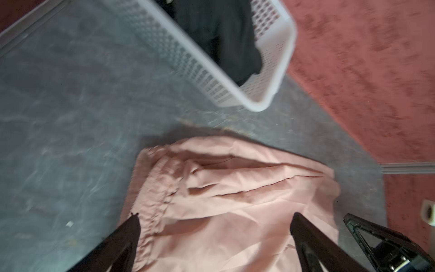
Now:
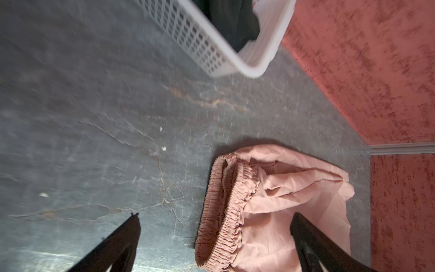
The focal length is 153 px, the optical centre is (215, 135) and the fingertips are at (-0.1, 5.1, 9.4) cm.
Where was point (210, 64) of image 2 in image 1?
[217, 98]
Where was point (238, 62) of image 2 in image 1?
[242, 98]
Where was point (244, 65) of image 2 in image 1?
[248, 101]
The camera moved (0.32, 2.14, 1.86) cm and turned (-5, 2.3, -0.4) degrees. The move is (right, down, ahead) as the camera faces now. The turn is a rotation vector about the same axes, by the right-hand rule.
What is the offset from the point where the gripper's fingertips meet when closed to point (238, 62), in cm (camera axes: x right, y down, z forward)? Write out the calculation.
Match in image 1: (242, 98)
Lens distortion: small
Corrected for the turn = (242, 98) rotated by (5, -2.3, 0.4) degrees = (237, 84)
Parallax in y = 84 - 62 = 22 px
Pixels from centre = 84 - 135 = -51 px
Depth = (focal length * move down - pixels from centre * move ahead) / parallax = (153 * 2.14 - (-51) * 1.86) / 22 = (327.42 - (-94.86)) / 22 = 422.28 / 22 = 19.2 cm
Right of the camera: about 2.8 cm
Down from the camera: about -8.5 cm
Offset = (right, down, depth) - fingertips = (2.8, -8.5, 19.2) - (-0.1, 5.1, 9.4) = (2.9, -13.6, 9.8) cm
Between the fingers? no
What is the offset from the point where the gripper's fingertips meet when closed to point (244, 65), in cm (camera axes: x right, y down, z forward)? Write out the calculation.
Match in image 1: (248, 101)
Lens distortion: small, but non-square pixels can throw off triangulation
Depth by eye: about 20.2 cm
Right of the camera: about 3.8 cm
Down from the camera: about -8.6 cm
Offset = (right, down, depth) - fingertips = (3.8, -8.6, 20.2) - (-0.1, 5.1, 9.4) = (3.9, -13.7, 10.8) cm
Between the fingers? no
